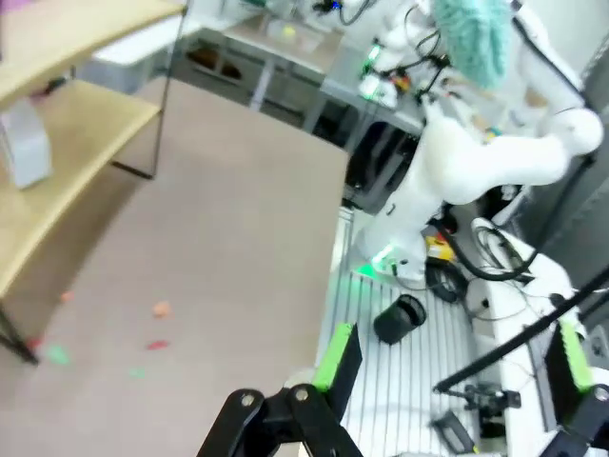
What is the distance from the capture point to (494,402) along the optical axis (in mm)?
846

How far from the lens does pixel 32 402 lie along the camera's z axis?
0.292 meters
